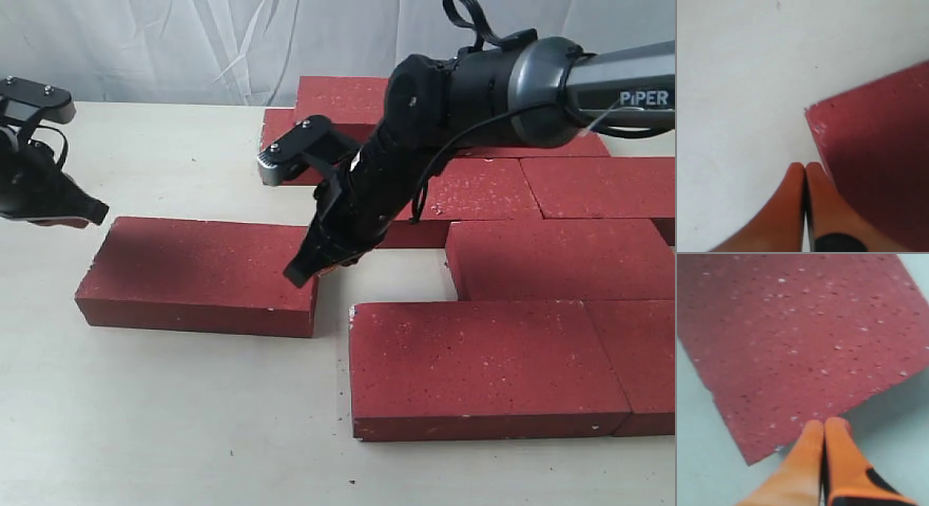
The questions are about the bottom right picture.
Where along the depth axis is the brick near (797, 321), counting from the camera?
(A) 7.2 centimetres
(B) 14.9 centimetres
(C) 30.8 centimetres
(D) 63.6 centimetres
B

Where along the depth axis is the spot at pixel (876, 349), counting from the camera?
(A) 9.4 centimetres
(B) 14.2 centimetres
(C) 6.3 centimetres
B

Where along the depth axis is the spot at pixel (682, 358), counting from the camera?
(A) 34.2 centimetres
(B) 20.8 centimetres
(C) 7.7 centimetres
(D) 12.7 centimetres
B

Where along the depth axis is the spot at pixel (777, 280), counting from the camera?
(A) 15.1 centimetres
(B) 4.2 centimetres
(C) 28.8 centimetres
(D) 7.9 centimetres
A

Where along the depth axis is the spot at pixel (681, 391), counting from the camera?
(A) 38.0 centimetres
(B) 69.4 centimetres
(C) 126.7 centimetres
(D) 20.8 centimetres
D

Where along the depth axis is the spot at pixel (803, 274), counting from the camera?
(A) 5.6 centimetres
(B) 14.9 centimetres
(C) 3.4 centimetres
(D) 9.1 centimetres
B

